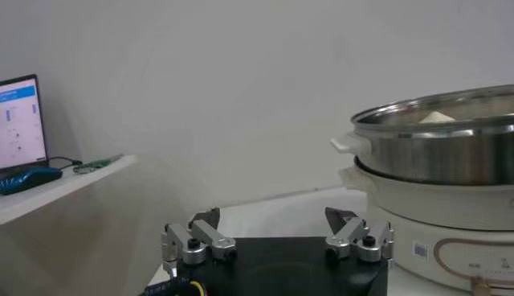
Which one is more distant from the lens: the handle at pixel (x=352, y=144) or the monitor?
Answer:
monitor
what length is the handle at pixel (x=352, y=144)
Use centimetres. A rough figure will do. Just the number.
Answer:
6
